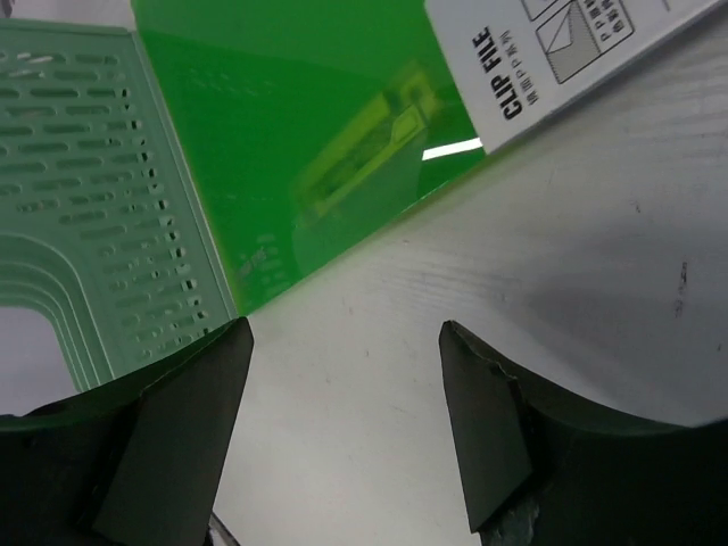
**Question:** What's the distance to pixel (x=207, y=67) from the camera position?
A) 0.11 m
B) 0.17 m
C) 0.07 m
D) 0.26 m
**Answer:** D

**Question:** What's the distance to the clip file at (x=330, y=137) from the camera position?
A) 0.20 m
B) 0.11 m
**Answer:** A

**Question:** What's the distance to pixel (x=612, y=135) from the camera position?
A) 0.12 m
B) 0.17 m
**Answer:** A

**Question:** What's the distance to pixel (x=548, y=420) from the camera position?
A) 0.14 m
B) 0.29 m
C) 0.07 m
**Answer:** C

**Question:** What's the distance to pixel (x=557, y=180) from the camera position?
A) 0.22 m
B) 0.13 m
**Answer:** B

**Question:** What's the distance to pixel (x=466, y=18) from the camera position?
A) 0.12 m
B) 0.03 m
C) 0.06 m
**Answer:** A

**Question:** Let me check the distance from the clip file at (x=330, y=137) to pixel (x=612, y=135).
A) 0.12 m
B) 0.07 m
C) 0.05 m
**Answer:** A

